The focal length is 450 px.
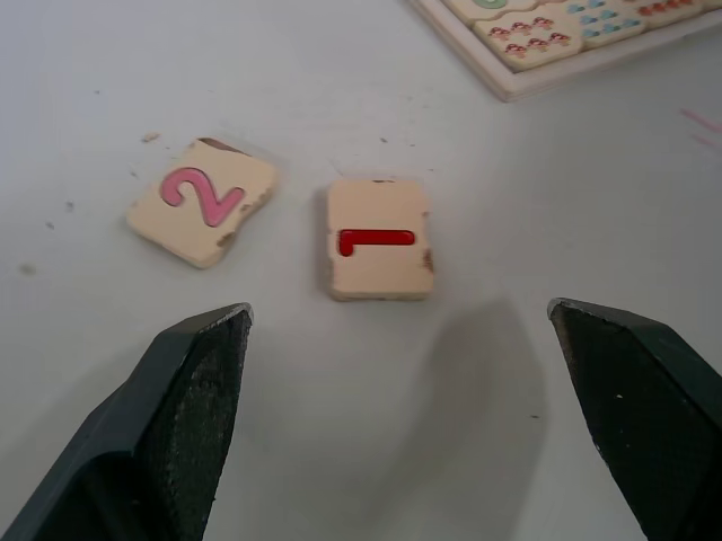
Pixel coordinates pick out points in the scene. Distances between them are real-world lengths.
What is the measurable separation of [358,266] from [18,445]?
8.2cm

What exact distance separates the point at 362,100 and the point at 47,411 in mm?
123

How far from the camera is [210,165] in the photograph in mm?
124

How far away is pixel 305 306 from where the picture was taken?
0.111 meters

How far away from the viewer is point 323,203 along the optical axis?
5.02 inches

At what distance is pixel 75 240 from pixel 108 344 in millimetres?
31

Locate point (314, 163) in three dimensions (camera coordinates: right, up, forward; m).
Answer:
(-0.014, 0.032, 0.134)

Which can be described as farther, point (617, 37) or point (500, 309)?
point (617, 37)

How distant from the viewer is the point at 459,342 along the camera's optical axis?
111 millimetres

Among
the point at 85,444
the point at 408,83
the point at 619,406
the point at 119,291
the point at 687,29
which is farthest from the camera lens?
the point at 687,29

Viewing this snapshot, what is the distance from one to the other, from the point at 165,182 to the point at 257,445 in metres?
0.073

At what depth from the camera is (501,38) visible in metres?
0.164

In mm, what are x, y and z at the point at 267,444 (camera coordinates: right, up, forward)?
(-20, -37, 94)

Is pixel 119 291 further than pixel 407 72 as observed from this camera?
No

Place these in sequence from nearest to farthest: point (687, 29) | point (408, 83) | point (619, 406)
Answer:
point (619, 406) → point (408, 83) → point (687, 29)

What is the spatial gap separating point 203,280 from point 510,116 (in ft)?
0.375

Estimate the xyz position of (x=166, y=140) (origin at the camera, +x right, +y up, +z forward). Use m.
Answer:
(-0.058, 0.039, 0.132)

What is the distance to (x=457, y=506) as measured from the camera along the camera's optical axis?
93 millimetres

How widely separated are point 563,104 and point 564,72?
0.56 inches

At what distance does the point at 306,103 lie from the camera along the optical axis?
146 millimetres

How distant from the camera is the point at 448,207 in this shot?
0.131 m

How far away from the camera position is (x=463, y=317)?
4.49 inches
